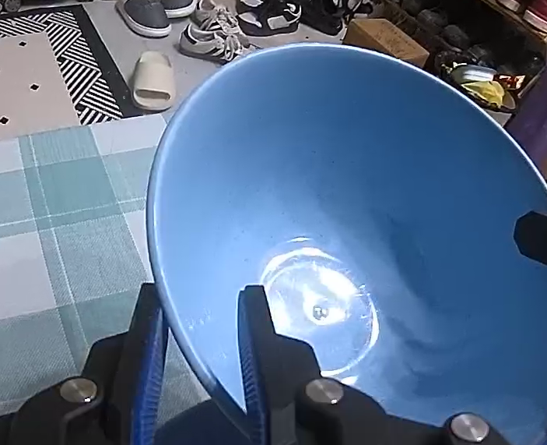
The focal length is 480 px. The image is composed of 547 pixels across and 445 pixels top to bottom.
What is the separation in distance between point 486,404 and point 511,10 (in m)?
1.752

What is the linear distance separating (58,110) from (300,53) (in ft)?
4.205

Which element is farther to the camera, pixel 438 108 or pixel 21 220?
pixel 21 220

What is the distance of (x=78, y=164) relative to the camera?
46.9 centimetres

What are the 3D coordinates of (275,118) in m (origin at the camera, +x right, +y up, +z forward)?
(0.001, 0.038, 0.173)

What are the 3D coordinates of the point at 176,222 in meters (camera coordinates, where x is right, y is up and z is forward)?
(-0.028, 0.000, 0.137)

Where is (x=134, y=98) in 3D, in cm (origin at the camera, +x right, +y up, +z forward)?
(-42.2, 37.8, 137.9)

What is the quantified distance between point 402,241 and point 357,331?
0.043 m

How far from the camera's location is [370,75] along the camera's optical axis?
7.12 inches

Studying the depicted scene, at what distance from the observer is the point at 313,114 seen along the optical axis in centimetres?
18.2

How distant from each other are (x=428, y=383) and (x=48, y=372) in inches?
11.06

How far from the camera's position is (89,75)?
54.87 inches

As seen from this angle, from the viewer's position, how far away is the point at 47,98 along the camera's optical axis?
1275 millimetres

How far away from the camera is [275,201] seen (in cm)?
18.9

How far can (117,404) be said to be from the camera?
0.237ft

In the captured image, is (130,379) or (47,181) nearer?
(130,379)

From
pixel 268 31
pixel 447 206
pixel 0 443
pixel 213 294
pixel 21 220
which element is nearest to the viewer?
pixel 0 443

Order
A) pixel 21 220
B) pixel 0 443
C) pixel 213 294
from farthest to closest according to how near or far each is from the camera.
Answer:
pixel 21 220 → pixel 213 294 → pixel 0 443

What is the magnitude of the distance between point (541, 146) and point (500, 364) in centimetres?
161.7

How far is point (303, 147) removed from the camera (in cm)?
18.6

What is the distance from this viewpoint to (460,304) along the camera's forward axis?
7.42 inches

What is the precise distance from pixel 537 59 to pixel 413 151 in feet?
5.619

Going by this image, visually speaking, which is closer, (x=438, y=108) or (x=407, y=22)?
(x=438, y=108)
